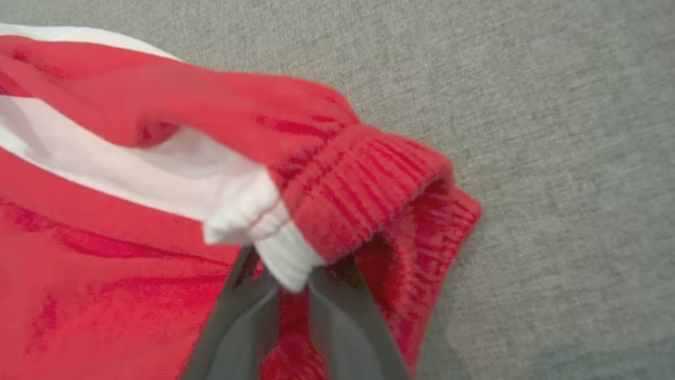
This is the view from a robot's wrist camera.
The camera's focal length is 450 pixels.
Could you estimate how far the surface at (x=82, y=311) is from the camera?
From the viewpoint of this photo, the surface at (x=82, y=311) is 13.6cm away.

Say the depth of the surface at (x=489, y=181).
The distance from the camera to the surface at (x=489, y=181) is 12.6cm.

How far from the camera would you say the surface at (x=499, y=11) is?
The surface at (x=499, y=11) has a depth from the camera of 14.3cm.

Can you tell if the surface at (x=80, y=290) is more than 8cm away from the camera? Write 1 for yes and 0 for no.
1

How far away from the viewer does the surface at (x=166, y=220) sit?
The depth at the surface at (x=166, y=220) is 13.1cm.

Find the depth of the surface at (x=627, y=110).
The surface at (x=627, y=110) is at a depth of 12.3cm.

